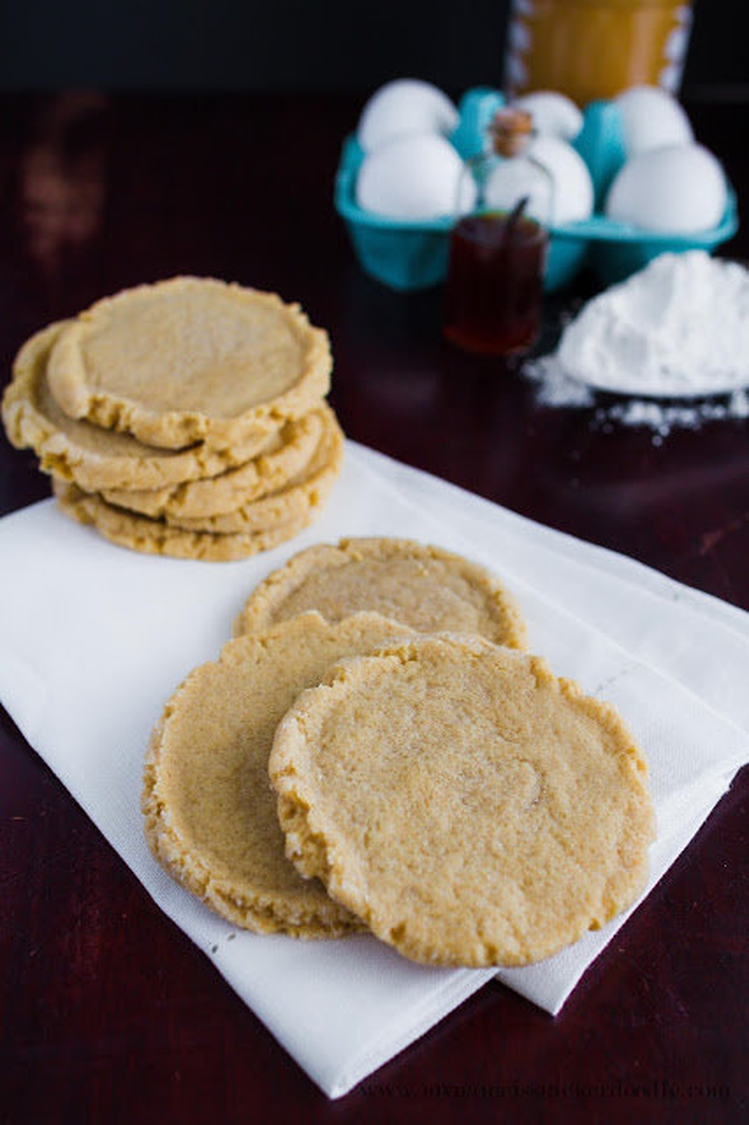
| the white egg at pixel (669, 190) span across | 4 centimetres |
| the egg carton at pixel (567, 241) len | 15 centimetres |
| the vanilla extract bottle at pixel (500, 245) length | 9 centimetres |
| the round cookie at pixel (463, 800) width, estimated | 8 centimetres |
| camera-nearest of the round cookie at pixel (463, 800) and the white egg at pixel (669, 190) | the round cookie |
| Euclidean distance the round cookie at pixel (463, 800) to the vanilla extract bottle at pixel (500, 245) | 24 centimetres |
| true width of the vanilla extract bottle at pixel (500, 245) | 3 centimetres |
